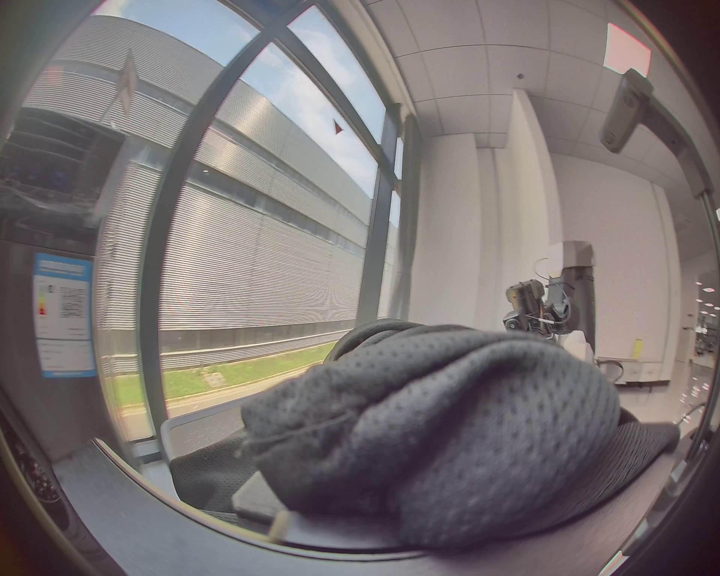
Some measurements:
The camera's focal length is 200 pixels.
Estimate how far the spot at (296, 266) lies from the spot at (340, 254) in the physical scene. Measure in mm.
They're about 359 millimeters apart.
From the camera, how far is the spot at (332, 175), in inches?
I'd estimate 42.3 inches.
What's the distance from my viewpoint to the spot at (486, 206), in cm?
Somewhere near 187.6 centimeters.
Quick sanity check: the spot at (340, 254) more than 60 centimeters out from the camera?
Yep
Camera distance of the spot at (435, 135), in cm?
It's about 199.9 centimeters away.
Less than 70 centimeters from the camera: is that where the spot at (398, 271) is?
Nope
